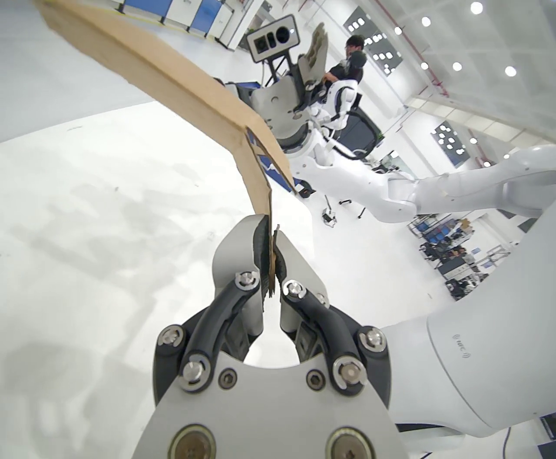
**How far is point x=119, y=176 from where the picture was taken? Measure in cm.**
34.4

**If I'm looking through this camera, how far away is point x=248, y=36? Measure in cm.**
24.8

**Tell me the distance from the viewpoint to point x=238, y=213. Measure in cm.**
49.6

**Tell me the distance between point x=248, y=36 and point x=119, y=176. Measure in cm.**
29.0

**I want to know how far point x=238, y=336 is from point x=342, y=230. Measure in cm.**
329.4

**How far apart are point x=415, y=301 and point x=238, y=213 in real space, point to point? Measure in cm.**
400.5

**Which object lies further away from the lens, point x=238, y=336 or point x=396, y=295?**
point x=396, y=295

**Is point x=342, y=230 less than 700cm away from where the picture was taken? True or false?**
True.

